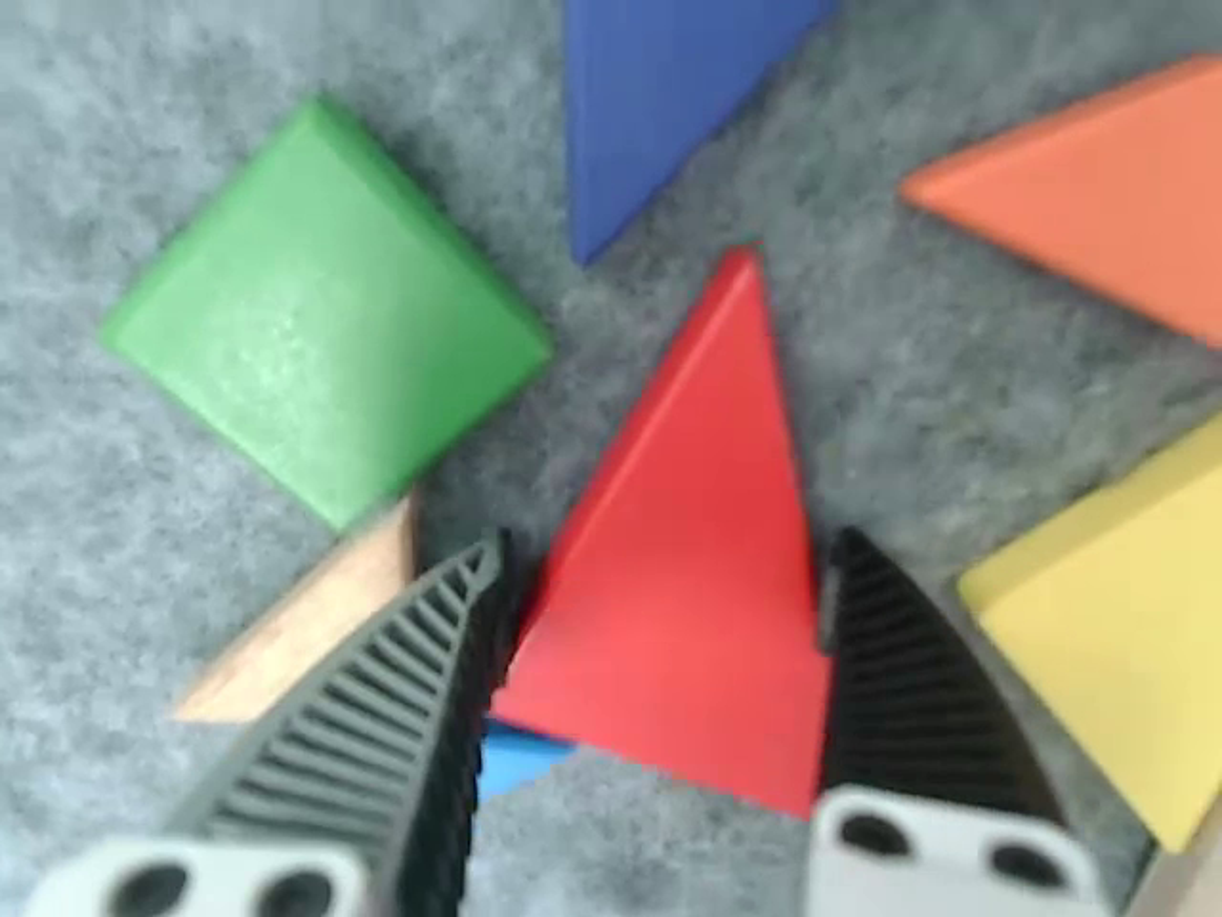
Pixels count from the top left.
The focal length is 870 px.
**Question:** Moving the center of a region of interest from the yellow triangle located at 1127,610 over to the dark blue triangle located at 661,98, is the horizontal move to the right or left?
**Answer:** Left

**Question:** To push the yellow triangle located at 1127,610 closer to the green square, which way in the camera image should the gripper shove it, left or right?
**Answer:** Left

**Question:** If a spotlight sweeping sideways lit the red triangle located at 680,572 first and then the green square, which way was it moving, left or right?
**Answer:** Left

